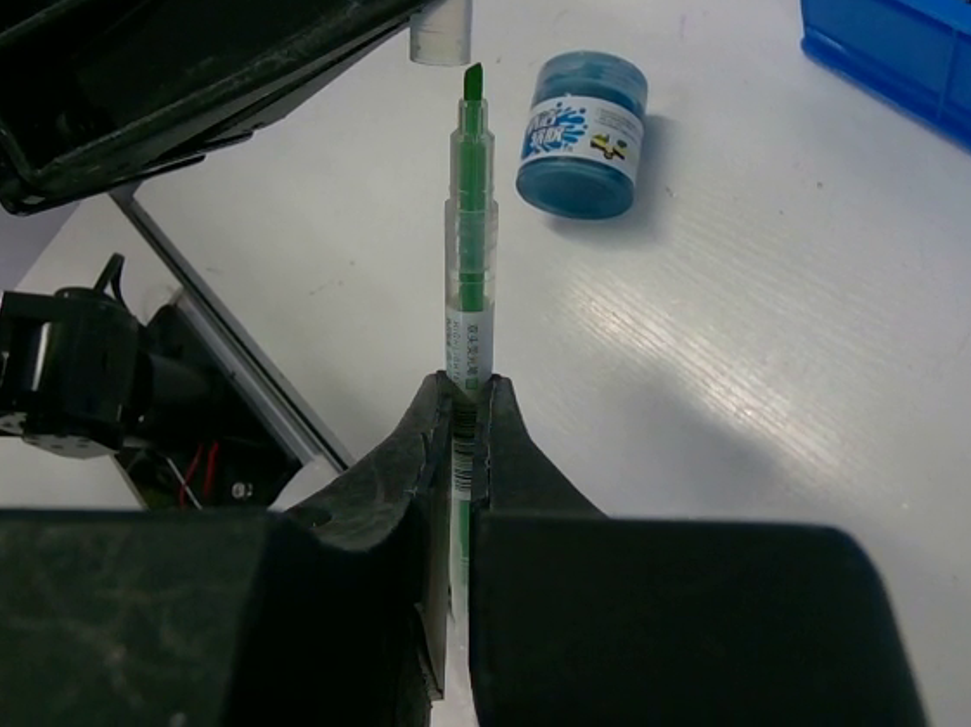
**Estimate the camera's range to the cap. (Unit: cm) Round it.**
approx. 11cm

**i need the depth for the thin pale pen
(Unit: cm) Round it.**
approx. 13cm

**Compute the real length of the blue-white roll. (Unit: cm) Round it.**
approx. 9cm

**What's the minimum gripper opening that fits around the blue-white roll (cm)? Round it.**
approx. 6cm

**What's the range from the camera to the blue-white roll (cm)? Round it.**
approx. 34cm

